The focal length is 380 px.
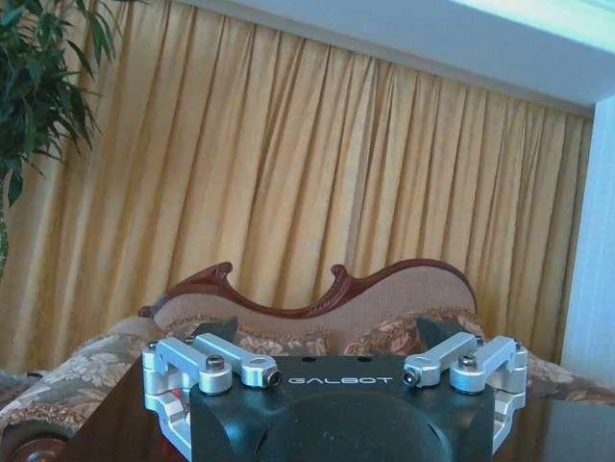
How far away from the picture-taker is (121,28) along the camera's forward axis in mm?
2191

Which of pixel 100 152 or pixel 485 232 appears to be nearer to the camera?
pixel 100 152

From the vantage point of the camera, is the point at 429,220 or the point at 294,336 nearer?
the point at 294,336

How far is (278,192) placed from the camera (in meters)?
2.397

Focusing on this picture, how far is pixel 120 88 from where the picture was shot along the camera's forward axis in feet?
7.173

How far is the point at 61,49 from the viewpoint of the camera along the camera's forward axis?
1.651 metres

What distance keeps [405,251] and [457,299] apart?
0.665m

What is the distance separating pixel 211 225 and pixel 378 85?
1.434 metres

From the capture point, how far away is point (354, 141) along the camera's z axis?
97.00 inches

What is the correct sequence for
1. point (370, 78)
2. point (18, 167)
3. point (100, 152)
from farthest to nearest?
point (370, 78), point (100, 152), point (18, 167)

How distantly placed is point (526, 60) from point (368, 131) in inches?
37.84

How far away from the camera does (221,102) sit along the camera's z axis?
2317mm

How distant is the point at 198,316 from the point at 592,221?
2.332m

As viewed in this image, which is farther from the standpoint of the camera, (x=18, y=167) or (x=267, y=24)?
(x=267, y=24)

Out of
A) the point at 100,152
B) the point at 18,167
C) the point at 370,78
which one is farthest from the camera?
the point at 370,78

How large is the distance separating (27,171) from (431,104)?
2533mm

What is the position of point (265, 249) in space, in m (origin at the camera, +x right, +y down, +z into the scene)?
(-0.269, 0.084, 2.373)

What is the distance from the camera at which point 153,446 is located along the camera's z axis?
381 mm

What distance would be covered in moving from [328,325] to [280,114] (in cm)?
135.2

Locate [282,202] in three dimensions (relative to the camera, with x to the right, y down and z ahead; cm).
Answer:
(-16.3, -21.2, 239.4)

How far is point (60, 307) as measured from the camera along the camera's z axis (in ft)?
6.888

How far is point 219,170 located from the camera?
231.6 cm

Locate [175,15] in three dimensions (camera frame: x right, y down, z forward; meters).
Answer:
(-0.799, -1.319, 2.252)
